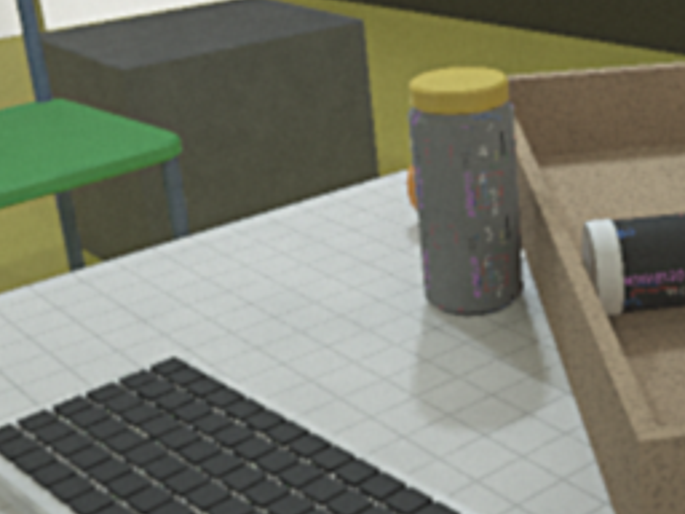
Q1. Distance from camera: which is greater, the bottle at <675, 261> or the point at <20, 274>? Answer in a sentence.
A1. Looking at the bottle at <675, 261> and the point at <20, 274>, the one further back is the point at <20, 274>.

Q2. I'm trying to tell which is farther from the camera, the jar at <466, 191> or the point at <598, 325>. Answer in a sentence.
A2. Of the jar at <466, 191> and the point at <598, 325>, the more remote from the camera is the jar at <466, 191>.

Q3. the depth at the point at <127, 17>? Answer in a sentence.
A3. Relative to the camera, the point at <127, 17> sits at a depth of 2.830 meters.

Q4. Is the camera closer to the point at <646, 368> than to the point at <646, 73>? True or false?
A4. True

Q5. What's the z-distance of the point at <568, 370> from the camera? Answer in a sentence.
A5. The point at <568, 370> has a depth from the camera of 0.676 meters.

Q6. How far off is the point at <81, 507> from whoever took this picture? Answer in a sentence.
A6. From the viewpoint of this photo, the point at <81, 507> is 0.601 meters away.

